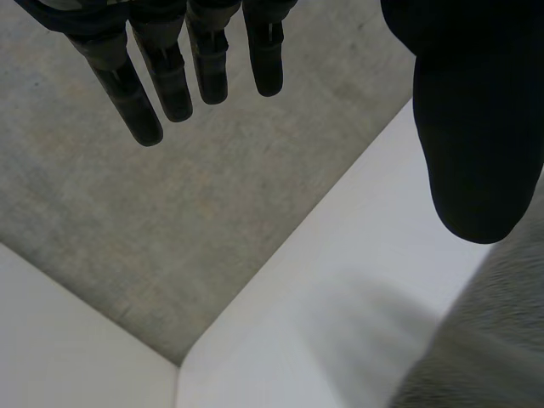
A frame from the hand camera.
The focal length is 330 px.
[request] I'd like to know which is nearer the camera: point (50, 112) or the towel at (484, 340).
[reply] The towel at (484, 340)
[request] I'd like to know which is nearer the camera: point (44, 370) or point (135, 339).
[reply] Point (44, 370)
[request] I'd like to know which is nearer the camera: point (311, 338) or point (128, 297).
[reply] Point (311, 338)
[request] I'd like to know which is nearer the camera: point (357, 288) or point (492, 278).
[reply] Point (492, 278)
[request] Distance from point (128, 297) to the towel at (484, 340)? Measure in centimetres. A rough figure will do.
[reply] 55cm
